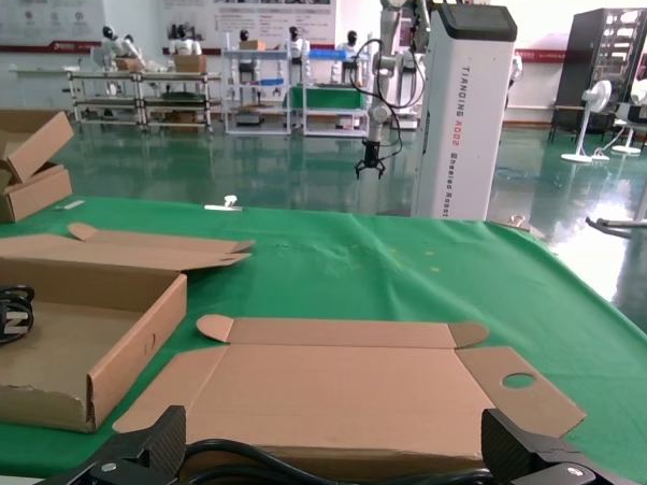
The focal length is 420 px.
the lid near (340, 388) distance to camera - 34 centimeters.
